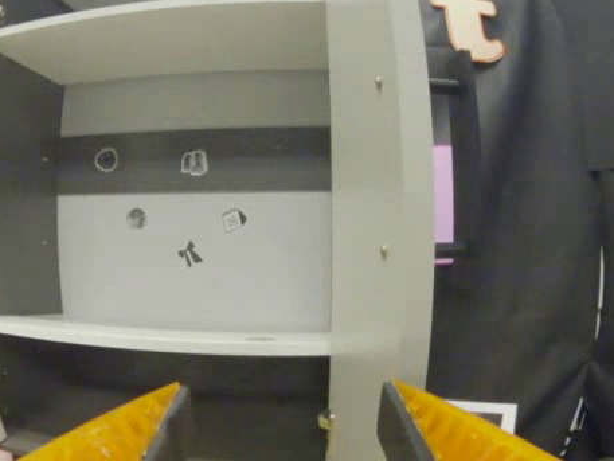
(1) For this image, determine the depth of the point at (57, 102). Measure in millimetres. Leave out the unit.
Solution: 658
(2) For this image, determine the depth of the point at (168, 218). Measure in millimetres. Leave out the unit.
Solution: 716
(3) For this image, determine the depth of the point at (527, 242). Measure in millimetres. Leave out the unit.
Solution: 975
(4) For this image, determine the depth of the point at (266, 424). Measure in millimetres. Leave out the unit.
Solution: 660
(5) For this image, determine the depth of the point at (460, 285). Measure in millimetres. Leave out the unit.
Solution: 976
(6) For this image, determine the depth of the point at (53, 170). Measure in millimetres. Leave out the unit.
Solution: 670
